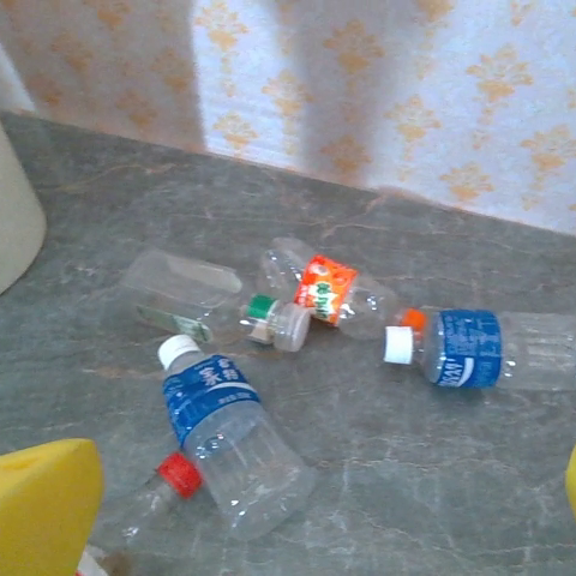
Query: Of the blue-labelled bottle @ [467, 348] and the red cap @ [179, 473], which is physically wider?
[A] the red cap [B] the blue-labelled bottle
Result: B
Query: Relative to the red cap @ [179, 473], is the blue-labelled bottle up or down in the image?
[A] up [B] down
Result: A
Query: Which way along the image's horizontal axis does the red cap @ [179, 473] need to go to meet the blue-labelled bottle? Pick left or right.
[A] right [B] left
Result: A
